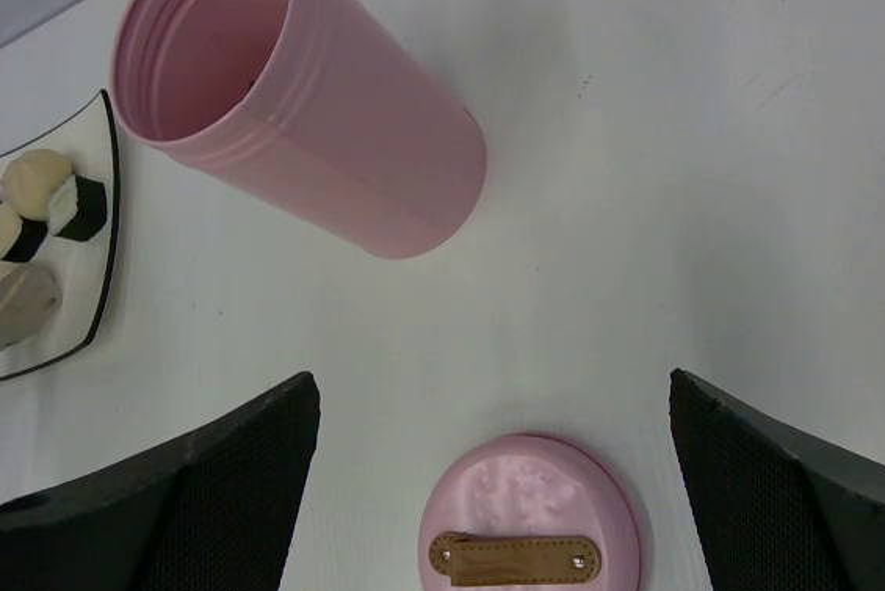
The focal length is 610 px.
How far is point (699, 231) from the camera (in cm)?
29.4
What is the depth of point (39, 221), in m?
0.508
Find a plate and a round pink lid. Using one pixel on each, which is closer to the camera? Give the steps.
Plate: at (82, 267), depth ≈ 48.1 cm
Round pink lid: at (520, 486), depth ≈ 27.9 cm
Comparison: 27.9 < 48.1
Closer to the camera: round pink lid
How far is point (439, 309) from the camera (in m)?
0.345
